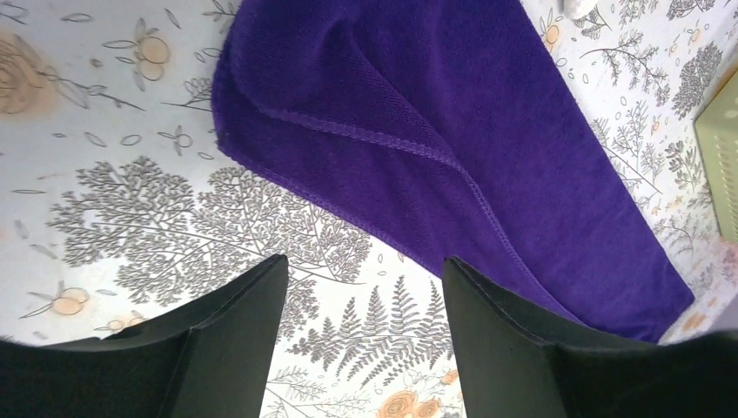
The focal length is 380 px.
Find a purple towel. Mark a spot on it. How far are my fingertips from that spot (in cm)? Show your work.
Where the fingertips would meet: pixel (364, 262), depth ≈ 14.9 cm
Purple towel: pixel (395, 108), depth ≈ 18.0 cm
Forward = object depth − fingertip depth = 18.0 − 14.9 = 3.1 cm
Right of the fingertips ≈ 1.5 cm
Down from the fingertips ≈ -7.0 cm
Distance = √(forward² + right² + down²) = √(3.1² + 1.5² + (-7.0)²) = 7.8 cm
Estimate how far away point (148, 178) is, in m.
0.16
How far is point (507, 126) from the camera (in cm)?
23.6
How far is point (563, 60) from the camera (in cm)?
24.4
